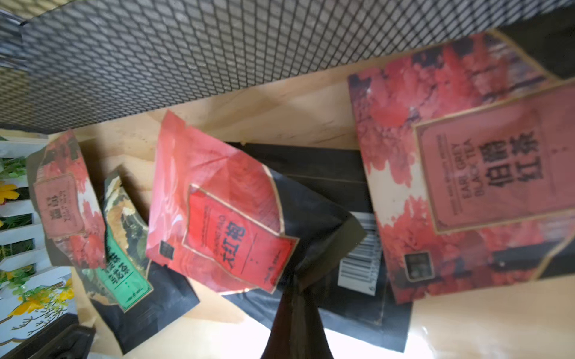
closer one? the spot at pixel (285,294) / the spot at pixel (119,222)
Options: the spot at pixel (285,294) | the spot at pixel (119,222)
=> the spot at pixel (285,294)
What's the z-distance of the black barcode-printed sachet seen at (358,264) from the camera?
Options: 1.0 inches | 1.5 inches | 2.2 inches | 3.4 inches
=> 3.4 inches
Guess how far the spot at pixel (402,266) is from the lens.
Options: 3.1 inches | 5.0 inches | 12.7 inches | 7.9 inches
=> 3.1 inches
